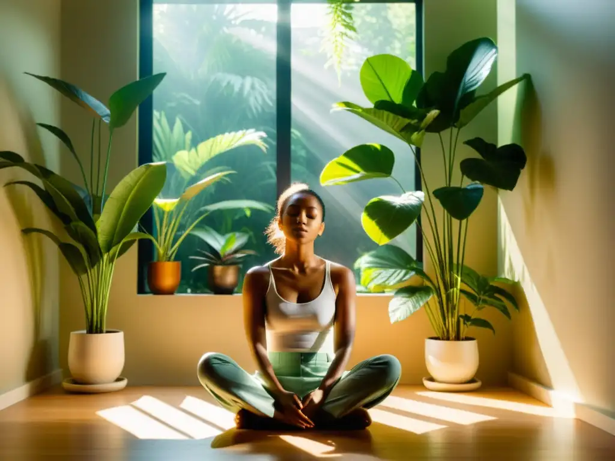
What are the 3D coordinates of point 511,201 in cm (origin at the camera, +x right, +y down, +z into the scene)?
(109, -15, 378)

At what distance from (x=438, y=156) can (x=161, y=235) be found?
161 cm

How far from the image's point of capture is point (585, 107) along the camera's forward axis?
9.57ft

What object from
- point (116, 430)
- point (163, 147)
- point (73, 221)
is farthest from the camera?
point (163, 147)

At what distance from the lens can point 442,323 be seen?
12.0ft

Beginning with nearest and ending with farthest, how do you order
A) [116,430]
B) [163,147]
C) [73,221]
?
[116,430] → [73,221] → [163,147]

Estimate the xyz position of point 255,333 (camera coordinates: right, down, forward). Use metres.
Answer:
(-0.21, 0.41, 2.81)

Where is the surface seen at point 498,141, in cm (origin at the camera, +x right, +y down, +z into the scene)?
(108, -50, 403)

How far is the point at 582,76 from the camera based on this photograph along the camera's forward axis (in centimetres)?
295

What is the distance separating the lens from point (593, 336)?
112 inches

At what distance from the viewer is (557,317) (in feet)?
10.5

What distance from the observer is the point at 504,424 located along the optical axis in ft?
9.30

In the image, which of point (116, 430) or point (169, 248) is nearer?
point (116, 430)

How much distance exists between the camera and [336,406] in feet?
8.70

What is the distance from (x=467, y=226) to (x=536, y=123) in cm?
74

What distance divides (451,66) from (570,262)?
3.81ft

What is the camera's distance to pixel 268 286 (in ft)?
9.55

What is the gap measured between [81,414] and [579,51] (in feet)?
8.52

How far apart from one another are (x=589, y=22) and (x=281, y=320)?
1.73 metres

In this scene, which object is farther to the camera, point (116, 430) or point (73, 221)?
point (73, 221)

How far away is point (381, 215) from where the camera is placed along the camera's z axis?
10.6ft

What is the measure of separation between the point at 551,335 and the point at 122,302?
2.25 metres

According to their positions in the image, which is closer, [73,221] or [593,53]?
[593,53]
